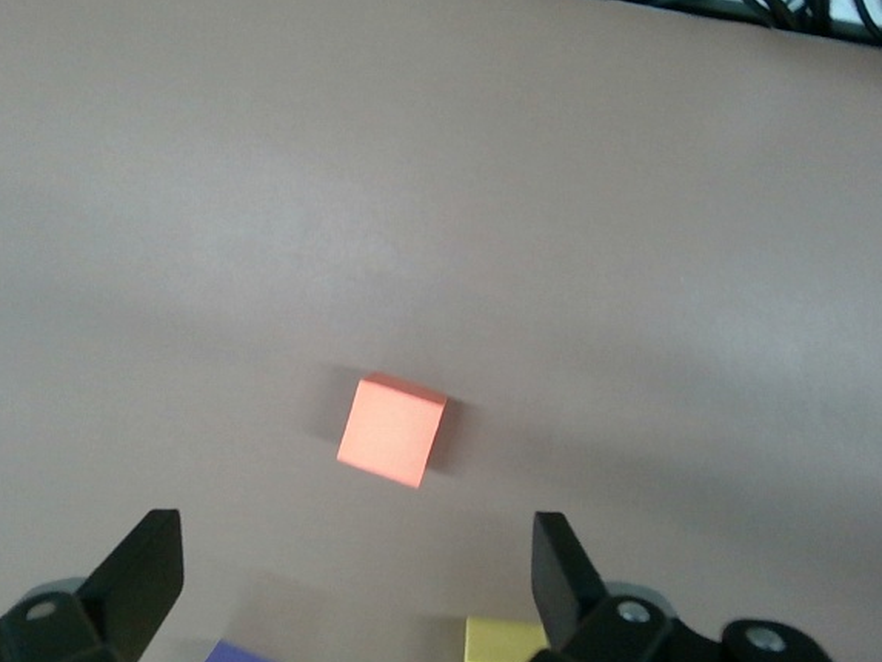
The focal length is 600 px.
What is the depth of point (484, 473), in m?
0.473
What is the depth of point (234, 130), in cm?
48.8
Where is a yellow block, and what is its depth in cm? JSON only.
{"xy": [501, 645], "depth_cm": 44.5}
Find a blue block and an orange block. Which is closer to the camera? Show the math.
Blue block: at (230, 659), depth: about 49.3 cm
Orange block: at (394, 417), depth: about 42.2 cm
Depths: 42.2 < 49.3
Closer to the camera: orange block
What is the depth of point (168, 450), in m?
0.508
